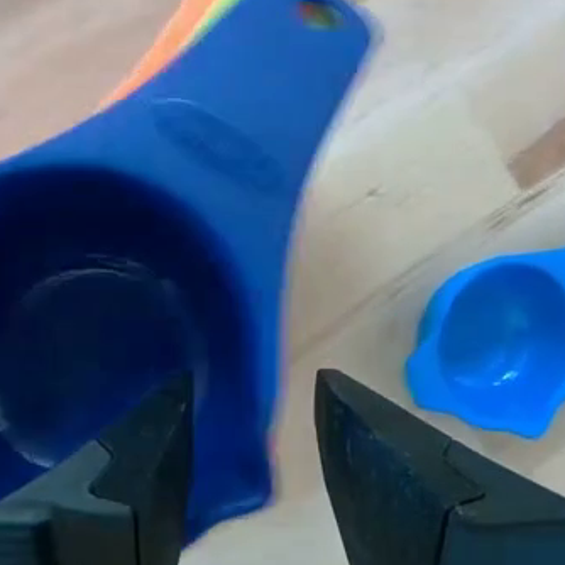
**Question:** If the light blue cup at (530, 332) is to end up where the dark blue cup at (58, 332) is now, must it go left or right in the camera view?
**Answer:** left

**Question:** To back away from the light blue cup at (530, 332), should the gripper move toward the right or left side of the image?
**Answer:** left

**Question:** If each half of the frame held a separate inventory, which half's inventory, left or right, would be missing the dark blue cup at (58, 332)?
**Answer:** right

